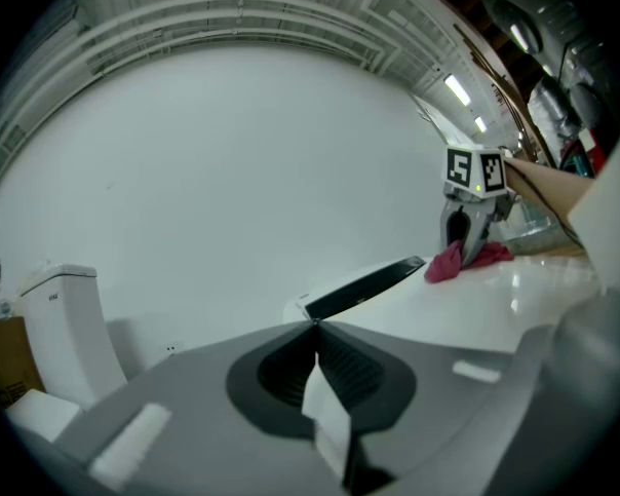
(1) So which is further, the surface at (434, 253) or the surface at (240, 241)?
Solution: It's the surface at (434, 253).
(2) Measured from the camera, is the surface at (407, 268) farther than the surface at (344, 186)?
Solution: no
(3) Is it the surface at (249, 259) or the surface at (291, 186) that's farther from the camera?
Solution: The surface at (291, 186) is further.
